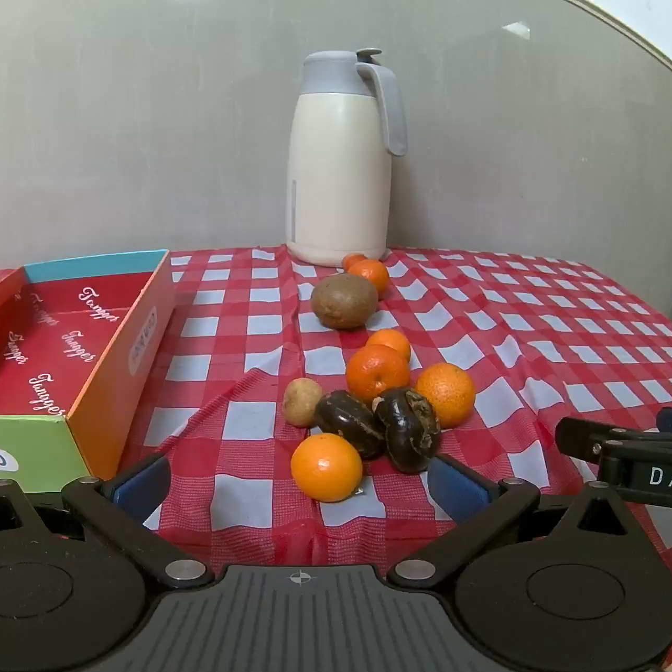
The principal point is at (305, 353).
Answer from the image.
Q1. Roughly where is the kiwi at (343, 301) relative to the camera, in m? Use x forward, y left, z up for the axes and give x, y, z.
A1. (0.313, -0.035, 0.049)

